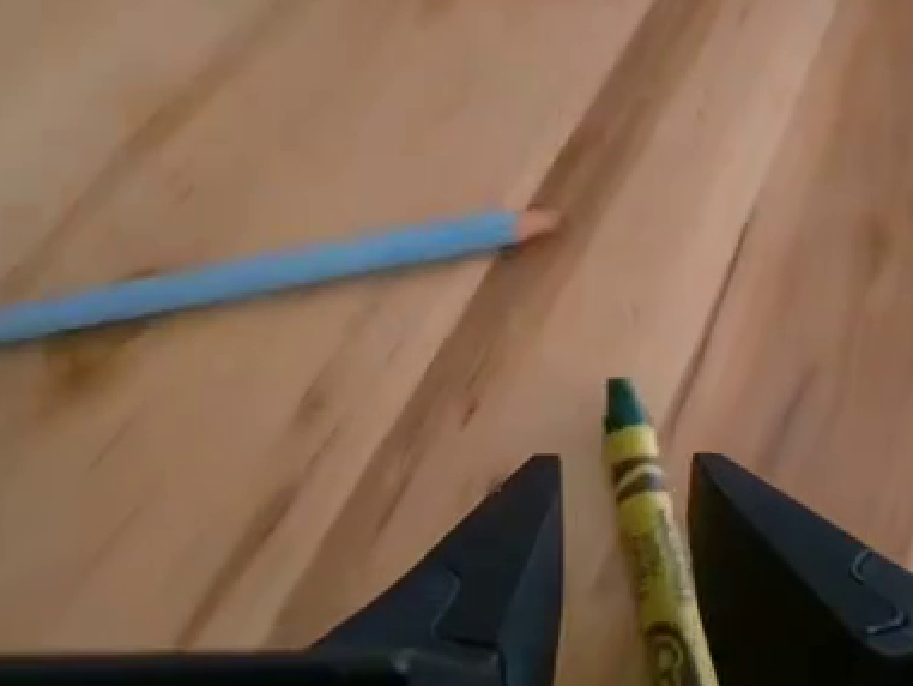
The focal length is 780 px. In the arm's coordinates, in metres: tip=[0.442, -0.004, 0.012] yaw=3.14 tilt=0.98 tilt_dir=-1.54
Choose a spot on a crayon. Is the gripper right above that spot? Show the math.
Crayon: pixel (652, 576)
Spot straight below the gripper: (623, 530)
Error right in the picture ≈ 0.004 m
Error up in the picture ≈ -0.007 m
Picture right, in the arm's axes = (cos(yaw), sin(yaw)) = (cos(3.14), sin(3.14)) = (-1.000, 0.002)
Picture up, in the arm's axes = (-sin(yaw), cos(yaw)) = (-0.002, -1.000)
Move = error right × picture right + error up × picture up = 0.004 × (-1.000, 0.002) + (-0.007) × (-0.002, -1.000) = (-0.004, 0.007) m
New position = tip + move = (0.442, -0.004) + (-0.004, 0.007) = (0.438, 0.003) m
Length of the move = √((-0.004)² + 0.007²) = 0.008 m
Lined up (within 0.02 m)? 0.008 < 0.02, so yes
